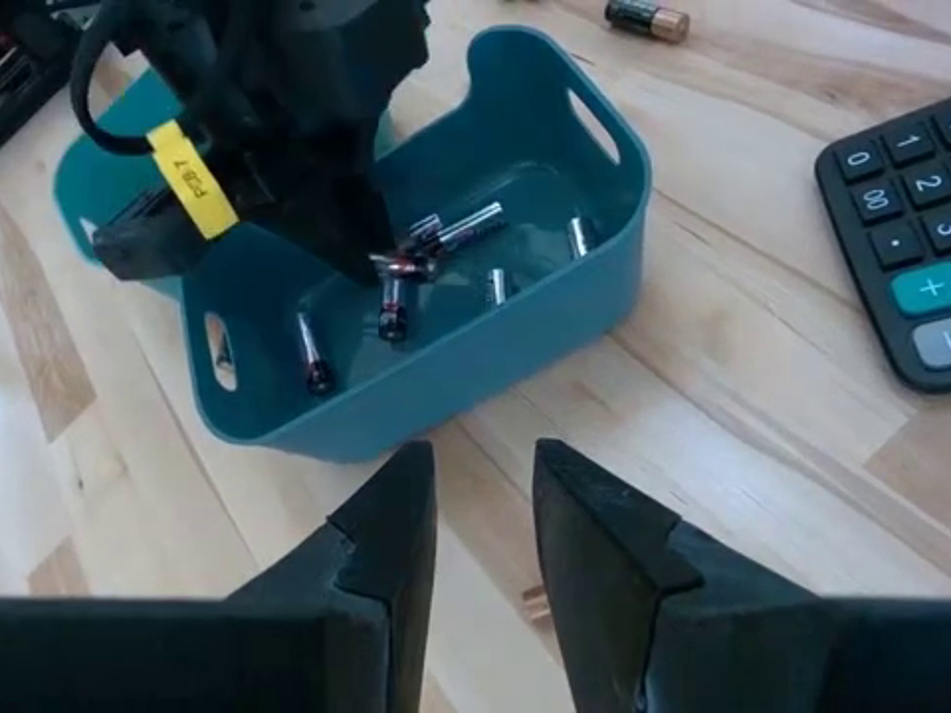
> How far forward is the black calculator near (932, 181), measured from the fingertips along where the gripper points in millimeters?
Around 156 mm
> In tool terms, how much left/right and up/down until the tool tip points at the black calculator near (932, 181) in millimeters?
Right: 185 mm; up: 36 mm
